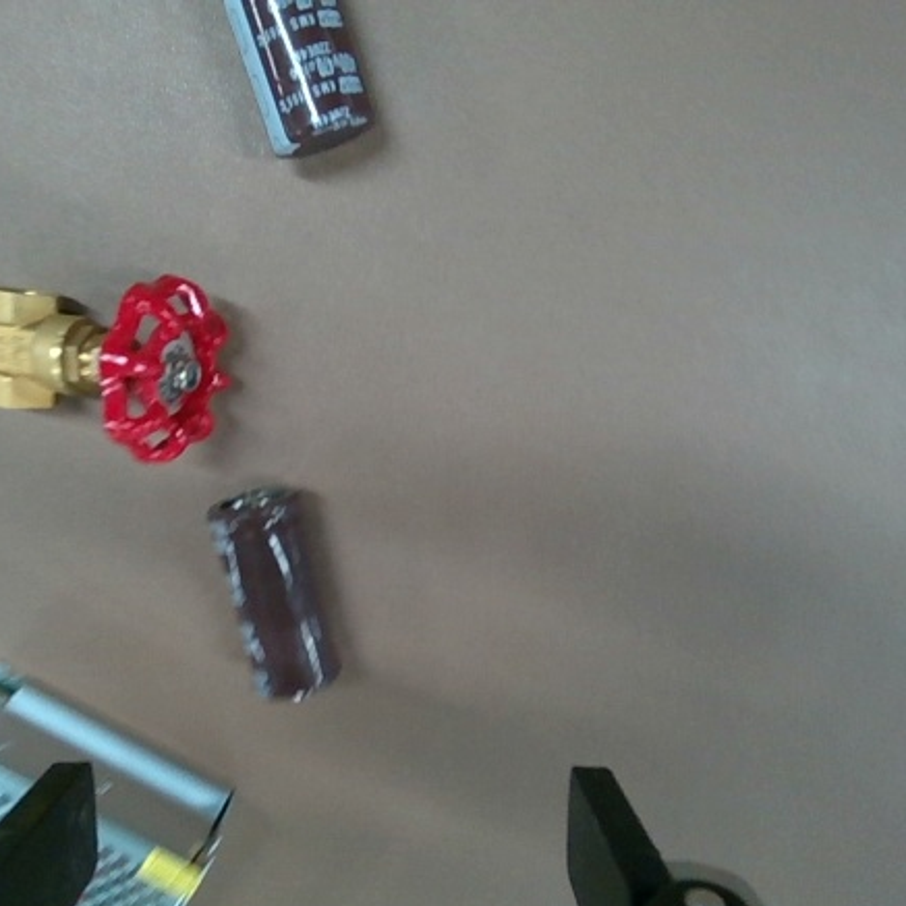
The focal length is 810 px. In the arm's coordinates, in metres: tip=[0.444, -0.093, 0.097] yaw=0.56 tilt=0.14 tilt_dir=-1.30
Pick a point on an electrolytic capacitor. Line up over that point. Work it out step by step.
Electrolytic capacitor: at (295, 42)
Spot straight below the gripper: (364, 619)
Error right in the image: about -0.012 m
Error up in the image: about 0.167 m
Image right, in the arm's axes = (cos(yaw), sin(yaw)) = (cos(0.56), sin(0.56)) = (0.847, 0.531)
Image up, in the arm's axes = (-sin(yaw), cos(yaw)) = (-0.531, 0.847)
Move = error right * image right + error up * image up = -0.012 * (0.847, 0.531) + 0.167 * (-0.531, 0.847) = (-0.099, 0.135) m
Target = tip + move = (0.444, -0.093) + (-0.099, 0.135) = (0.345, 0.042) m
Length of the move = sqrt((-0.099)^2 + 0.135^2) = 0.167 m
Lined up before moving (within 0.02 m)? 0.167 >= 0.02, so no
